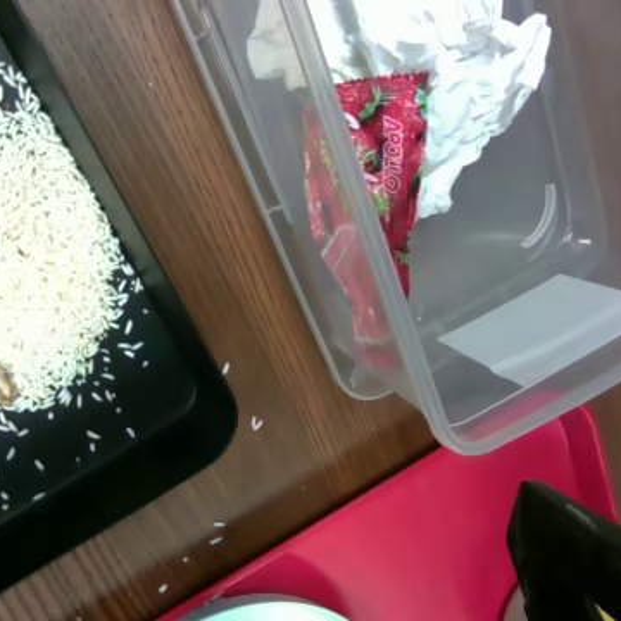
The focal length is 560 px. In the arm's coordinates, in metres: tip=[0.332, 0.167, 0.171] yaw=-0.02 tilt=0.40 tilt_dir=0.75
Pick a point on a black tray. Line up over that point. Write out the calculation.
Black tray: pixel (175, 399)
Where the gripper would land: (131, 317)
Offset right in the picture ≈ 0.021 m
Offset up in the picture ≈ -0.044 m
Picture right, in the arm's axes = (cos(yaw), sin(yaw)) = (cos(-0.02), sin(-0.02)) = (1.000, -0.020)
Picture up, in the arm's axes = (-sin(yaw), cos(yaw)) = (0.020, 1.000)
Move = offset right × picture right + offset up × picture up = 0.021 × (1.000, -0.020) + (-0.044) × (0.020, 1.000) = (0.020, -0.044) m
Target = tip + move = (0.332, 0.167) + (0.020, -0.044) = (0.352, 0.123) m
Length of the move = √(0.020² + (-0.044)²) = 0.048 m
Already lined up (within 0.02 m)? 0.048 ≥ 0.02, so no
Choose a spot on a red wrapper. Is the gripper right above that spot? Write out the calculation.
Red wrapper: pixel (382, 100)
Where the gripper would land: (131, 317)
Offset right in the picture ≈ 0.111 m
Offset up in the picture ≈ 0.100 m
Picture right, in the arm's axes = (cos(yaw), sin(yaw)) = (cos(-0.02), sin(-0.02)) = (1.000, -0.020)
Picture up, in the arm's axes = (-sin(yaw), cos(yaw)) = (0.020, 1.000)
Move = offset right × picture right + offset up × picture up = 0.111 × (1.000, -0.020) + 0.100 × (0.020, 1.000) = (0.113, 0.098) m
Target = tip + move = (0.332, 0.167) + (0.113, 0.098) = (0.445, 0.265) m
Length of the move = √(0.113² + 0.098²) = 0.150 m
Lined up (within 0.02 m)? 0.150 ≥ 0.02, so no
